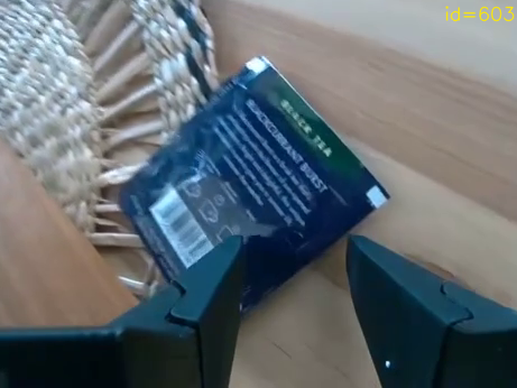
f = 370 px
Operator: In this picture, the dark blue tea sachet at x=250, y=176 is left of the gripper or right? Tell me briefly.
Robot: Easy: left.
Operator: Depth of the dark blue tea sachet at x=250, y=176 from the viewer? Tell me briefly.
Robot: Roughly 0.119 meters.
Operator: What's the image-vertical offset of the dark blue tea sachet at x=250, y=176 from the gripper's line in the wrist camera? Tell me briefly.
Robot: Target offset 0.017 meters up.
